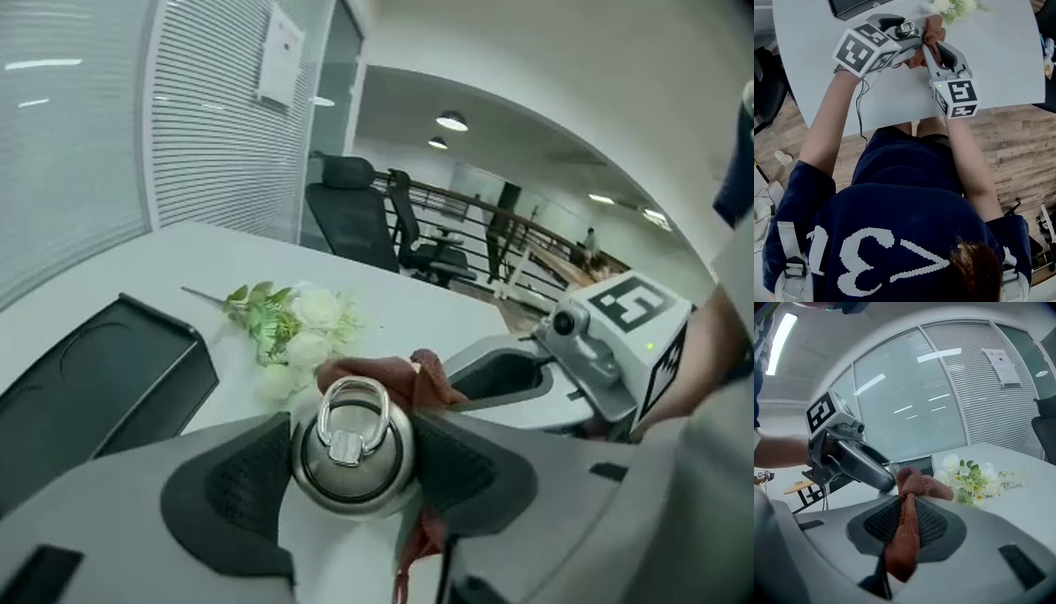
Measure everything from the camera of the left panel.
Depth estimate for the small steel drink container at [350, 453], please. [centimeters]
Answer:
7.2 cm
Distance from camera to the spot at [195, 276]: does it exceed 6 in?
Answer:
yes
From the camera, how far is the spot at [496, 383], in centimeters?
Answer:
16.4 cm
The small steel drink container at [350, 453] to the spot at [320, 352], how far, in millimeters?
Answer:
123 mm
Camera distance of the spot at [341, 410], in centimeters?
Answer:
8.9 cm
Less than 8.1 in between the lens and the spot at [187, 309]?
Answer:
no
